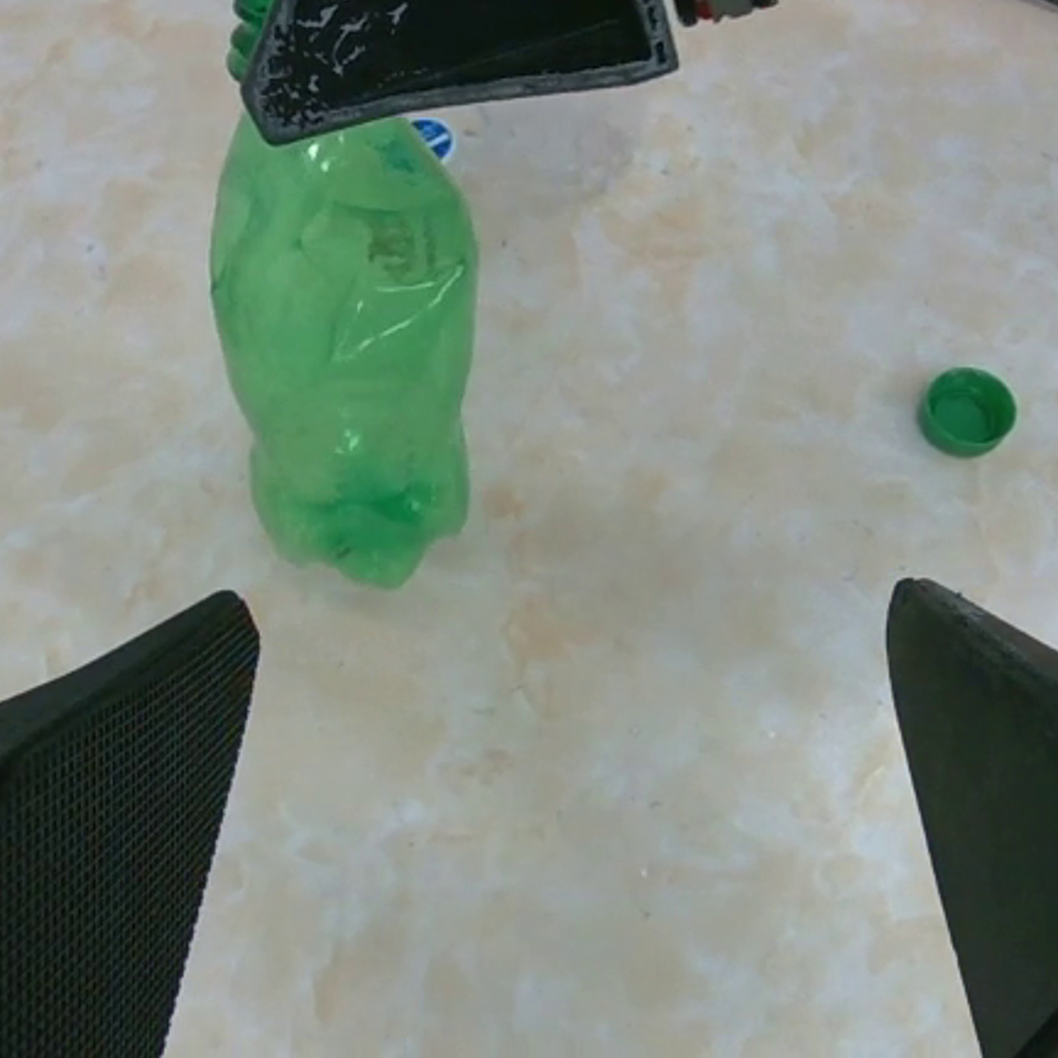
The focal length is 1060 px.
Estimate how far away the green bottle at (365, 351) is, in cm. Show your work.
Actual size ≈ 5.9 cm
Endpoints: (224, 349), (472, 354)
Size in the image = √((472 - 224)² + (354 - 349)²) = 248 px
Distance = focal length · actual size / size in the image = 1060 · 5.9 / 248 = 25.2 cm
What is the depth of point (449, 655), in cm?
33.9
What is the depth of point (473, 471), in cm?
36.8
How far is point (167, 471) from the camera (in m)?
0.371
